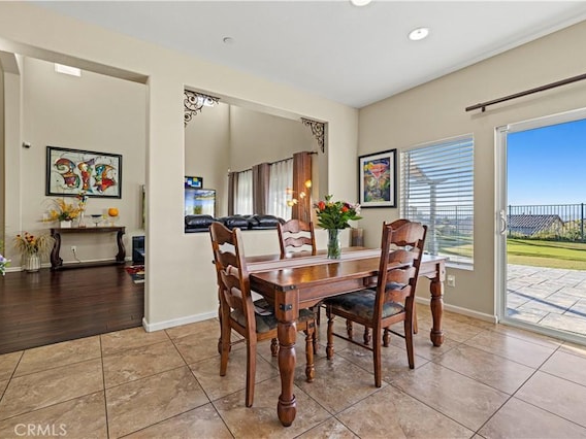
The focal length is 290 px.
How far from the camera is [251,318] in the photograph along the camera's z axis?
166 cm

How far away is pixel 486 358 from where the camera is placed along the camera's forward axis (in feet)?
7.19

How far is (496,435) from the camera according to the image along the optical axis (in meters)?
1.43

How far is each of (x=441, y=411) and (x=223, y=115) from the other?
28.1 feet

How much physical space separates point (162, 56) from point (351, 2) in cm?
182

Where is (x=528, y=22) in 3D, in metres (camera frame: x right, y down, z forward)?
(2.00, -1.68, 2.42)

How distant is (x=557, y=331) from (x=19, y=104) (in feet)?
27.8

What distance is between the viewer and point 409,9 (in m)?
2.29

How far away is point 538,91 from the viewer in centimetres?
258

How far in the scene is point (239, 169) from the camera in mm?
7876

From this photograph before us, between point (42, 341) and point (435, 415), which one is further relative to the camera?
point (42, 341)

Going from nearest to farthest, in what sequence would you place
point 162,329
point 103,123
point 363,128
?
point 162,329
point 363,128
point 103,123

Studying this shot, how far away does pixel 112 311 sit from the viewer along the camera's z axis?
3203 mm

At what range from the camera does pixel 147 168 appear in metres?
2.75

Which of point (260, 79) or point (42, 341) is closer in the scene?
point (42, 341)

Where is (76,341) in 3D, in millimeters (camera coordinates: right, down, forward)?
(-1858, 1050, 2466)

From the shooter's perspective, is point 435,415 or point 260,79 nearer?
point 435,415

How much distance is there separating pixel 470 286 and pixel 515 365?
44.3 inches

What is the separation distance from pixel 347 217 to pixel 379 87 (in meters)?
2.25

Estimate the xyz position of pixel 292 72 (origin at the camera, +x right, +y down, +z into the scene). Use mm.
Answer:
(-6, -1702, 3310)

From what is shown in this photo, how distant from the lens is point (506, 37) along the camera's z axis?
2625 millimetres

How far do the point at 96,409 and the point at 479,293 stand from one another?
135 inches

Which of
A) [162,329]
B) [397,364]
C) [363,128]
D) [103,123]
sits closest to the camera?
[397,364]
